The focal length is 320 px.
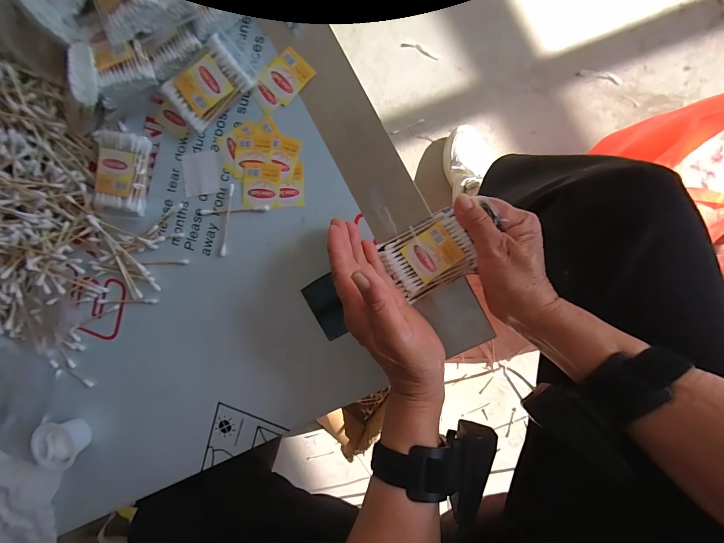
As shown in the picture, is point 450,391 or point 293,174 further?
point 450,391

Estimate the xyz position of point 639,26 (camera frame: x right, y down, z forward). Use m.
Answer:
(0.563, -0.497, 0.658)

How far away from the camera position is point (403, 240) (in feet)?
0.978

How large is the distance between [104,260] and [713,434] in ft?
1.665

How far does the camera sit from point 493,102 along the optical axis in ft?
2.335

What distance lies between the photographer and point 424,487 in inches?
9.03

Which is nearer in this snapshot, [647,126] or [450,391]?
[647,126]

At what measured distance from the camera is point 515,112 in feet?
2.312

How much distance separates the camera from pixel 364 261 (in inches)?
11.67

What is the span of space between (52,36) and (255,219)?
225 mm

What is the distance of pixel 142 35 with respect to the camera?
31.1 centimetres

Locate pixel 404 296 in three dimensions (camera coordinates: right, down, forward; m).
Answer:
(0.040, 0.023, 0.302)

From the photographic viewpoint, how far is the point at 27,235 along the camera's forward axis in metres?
0.335

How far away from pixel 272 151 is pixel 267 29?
0.382ft

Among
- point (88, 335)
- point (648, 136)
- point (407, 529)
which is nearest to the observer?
point (407, 529)

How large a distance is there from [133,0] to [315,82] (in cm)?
16.4

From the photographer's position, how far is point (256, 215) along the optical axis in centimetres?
32.8

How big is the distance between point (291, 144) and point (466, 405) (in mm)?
689

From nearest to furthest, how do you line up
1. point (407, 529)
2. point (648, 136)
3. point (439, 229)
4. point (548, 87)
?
point (407, 529) < point (439, 229) < point (648, 136) < point (548, 87)

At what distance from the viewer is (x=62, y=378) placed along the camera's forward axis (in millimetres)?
370

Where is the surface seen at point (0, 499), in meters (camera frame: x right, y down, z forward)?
(-0.422, 0.265, 0.378)

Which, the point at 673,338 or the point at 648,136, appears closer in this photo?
the point at 673,338

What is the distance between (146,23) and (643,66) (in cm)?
87.2
